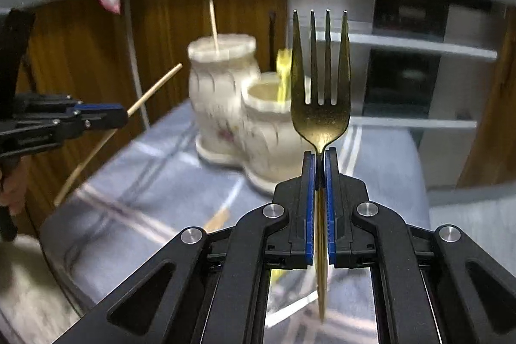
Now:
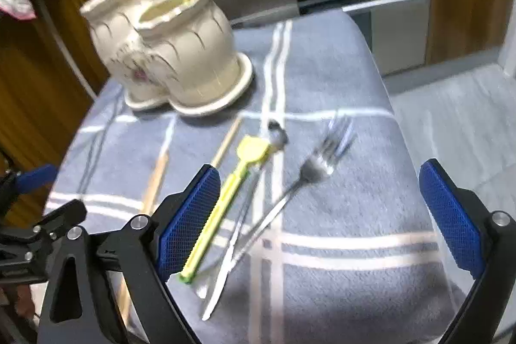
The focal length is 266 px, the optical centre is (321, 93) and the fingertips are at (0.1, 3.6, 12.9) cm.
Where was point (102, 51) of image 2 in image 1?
[197, 97]
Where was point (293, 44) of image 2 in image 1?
[361, 152]
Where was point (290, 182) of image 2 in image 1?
[338, 271]
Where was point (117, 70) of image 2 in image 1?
[205, 120]
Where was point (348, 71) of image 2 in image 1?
[403, 191]
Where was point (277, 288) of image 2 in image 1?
out of view
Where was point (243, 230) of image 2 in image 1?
[290, 296]
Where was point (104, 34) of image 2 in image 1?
[207, 85]
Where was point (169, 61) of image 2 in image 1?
[267, 142]
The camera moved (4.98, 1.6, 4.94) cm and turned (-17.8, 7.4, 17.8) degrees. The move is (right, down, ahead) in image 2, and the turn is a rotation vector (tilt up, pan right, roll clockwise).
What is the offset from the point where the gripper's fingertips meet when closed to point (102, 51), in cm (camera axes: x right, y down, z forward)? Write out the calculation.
Match in image 1: (197, 97)
Lens distortion: too large to triangulate
Depth by eye ≈ 20.5 cm
Right of the camera ≈ -22.8 cm
Down from the camera ≈ -4.4 cm
Offset = (right, down, depth) − fingertips = (-22.8, -4.4, 20.5) − (0.1, 3.6, 12.9) = (-22.9, -8.0, 7.6) cm
Between the fingers? no
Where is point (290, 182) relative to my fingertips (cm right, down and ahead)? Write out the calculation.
Match in image 1: (338, 271)
Lens distortion: too large to triangulate
Depth by eye ≈ 19.6 cm
Right of the camera ≈ -2.4 cm
Down from the camera ≈ 6.8 cm
Offset = (right, down, depth) − fingertips = (-2.4, 6.8, 19.6) − (0.1, 3.6, 12.9) = (-2.5, 3.2, 6.7) cm
Between the fingers? no
